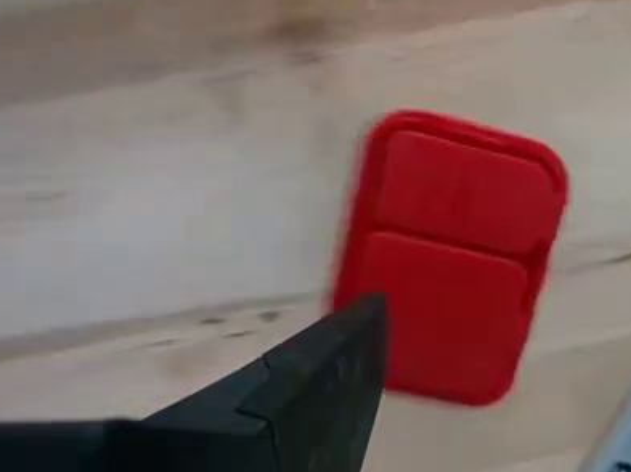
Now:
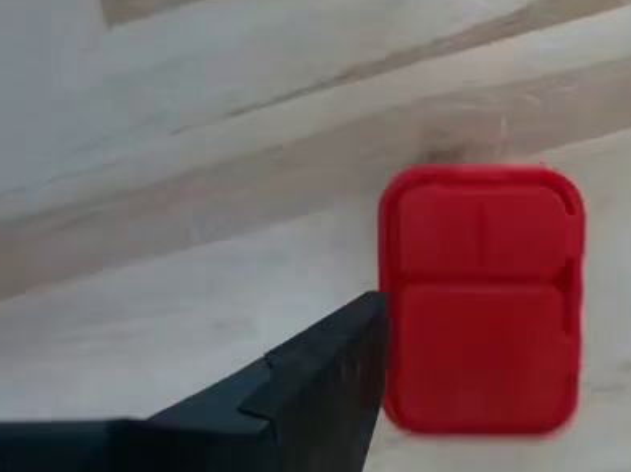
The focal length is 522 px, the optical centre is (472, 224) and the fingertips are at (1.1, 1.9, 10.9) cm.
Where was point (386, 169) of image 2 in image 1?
[241, 36]
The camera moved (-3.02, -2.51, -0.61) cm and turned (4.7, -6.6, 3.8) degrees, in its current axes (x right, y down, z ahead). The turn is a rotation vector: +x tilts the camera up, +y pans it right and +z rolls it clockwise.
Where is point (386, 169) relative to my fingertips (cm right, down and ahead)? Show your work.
In image 1: (241, 36)
Lens distortion: small
Without the rotation = (241, 36) rotated by (-4.7, 6.6, -3.8) degrees = (305, 103)
Disparity in x = 305 - 386 = -81 px
Pixels from centre = 305 - 472 = -167 px
Depth = (focal length * move right - pixels from centre * move ahead) / disparity = (522 * (-3.02) - (-167) * (-0.61)) / (-81) = (-1576.44 - 101.87) / (-81) = -1678.31 / (-81) = 20.7 cm
Right of the camera = (x - centre x) * depth / focal length = (386 - 472) * 20.7 / 522 = -3.4 cm
Down from the camera = (y - centre y) * depth / focal length = (169 - 224) * 20.7 / 522 = -2.2 cm
From the fingertips = (right, down, depth) - fingertips = (-3.4, -2.2, 20.7) - (1.1, 1.9, 10.9) = (-4.5, -4.1, 9.8) cm
Between the fingers? no
